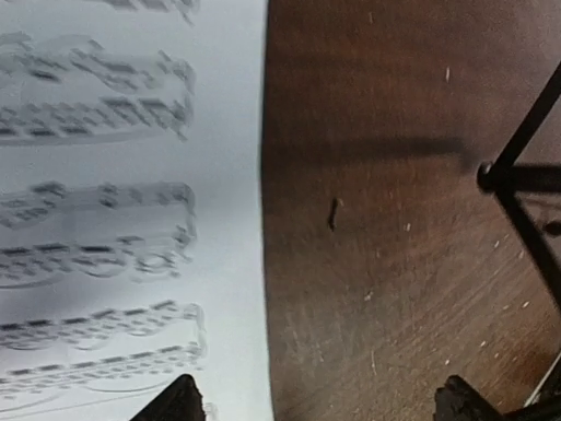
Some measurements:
In terms of depth, which comes first from the camera: the surface at (77, 249) or the surface at (408, 358)? Answer in a sentence.
=> The surface at (77, 249) sits closer.
In terms of depth, which comes first from the camera: the surface at (85, 70) or the surface at (397, 81)? Answer in a sentence.
=> The surface at (85, 70) sits closer.
In terms of depth, which comes first from the camera: the surface at (394, 397) or the surface at (541, 326)? Answer in a sentence.
=> The surface at (394, 397) sits closer.
Give me the direct distance from the surface at (394, 397) to the surface at (551, 60). Answer in a sentence.
=> They're about 0.459 metres apart.
